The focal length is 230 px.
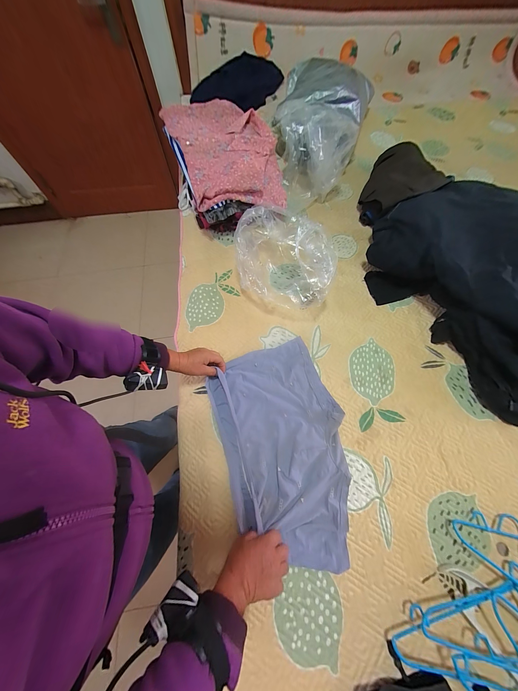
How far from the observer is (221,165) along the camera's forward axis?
709 mm

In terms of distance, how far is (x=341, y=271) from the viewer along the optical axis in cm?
74.3

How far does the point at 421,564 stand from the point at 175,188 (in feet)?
7.227

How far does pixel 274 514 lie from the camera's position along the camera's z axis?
1.499 feet

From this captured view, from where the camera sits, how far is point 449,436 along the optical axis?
1.781ft

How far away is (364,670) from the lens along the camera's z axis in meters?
0.383

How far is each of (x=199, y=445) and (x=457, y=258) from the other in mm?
760

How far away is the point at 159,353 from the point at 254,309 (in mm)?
314

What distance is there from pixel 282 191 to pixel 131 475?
34.19 inches

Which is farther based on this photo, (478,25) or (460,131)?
(478,25)

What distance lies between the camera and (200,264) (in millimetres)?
760

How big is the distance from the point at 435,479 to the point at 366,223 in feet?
2.638

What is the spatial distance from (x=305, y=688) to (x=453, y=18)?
280.5 cm

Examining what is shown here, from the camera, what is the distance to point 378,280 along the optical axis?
72.1cm

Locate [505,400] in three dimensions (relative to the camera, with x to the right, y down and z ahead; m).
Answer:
(0.571, 0.127, 0.533)

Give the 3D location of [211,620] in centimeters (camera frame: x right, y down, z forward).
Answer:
(-6.1, 35.7, 29.9)

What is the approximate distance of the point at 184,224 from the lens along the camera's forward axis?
0.868 meters

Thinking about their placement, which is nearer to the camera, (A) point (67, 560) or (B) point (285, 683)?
(A) point (67, 560)

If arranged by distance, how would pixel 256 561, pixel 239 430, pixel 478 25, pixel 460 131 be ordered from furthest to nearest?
pixel 478 25, pixel 460 131, pixel 239 430, pixel 256 561

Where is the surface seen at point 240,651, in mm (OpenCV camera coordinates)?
(-23, 390, 294)

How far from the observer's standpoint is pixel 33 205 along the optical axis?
176.8cm

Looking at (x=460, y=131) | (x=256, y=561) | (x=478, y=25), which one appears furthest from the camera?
(x=478, y=25)

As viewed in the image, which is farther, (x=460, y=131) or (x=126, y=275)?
(x=126, y=275)
